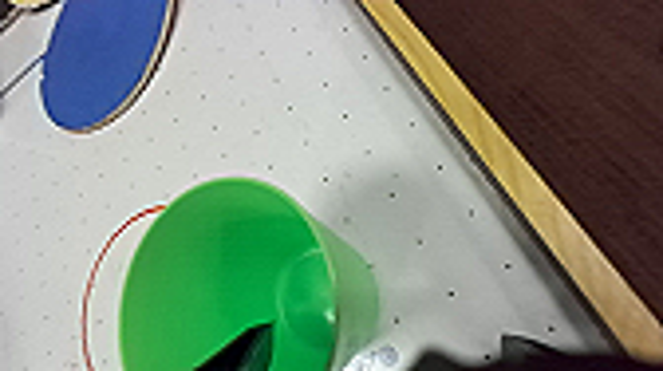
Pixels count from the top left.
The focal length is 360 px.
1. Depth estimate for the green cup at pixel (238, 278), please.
15.8 cm
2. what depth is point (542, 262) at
13.7 cm
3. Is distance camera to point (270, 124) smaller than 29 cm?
yes
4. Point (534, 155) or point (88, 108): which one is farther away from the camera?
point (534, 155)
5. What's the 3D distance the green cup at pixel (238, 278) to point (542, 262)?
12.5 cm
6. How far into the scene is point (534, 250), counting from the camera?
13.9 cm
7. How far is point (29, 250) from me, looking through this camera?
28.1 cm
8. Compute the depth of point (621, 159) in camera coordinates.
77.5 cm
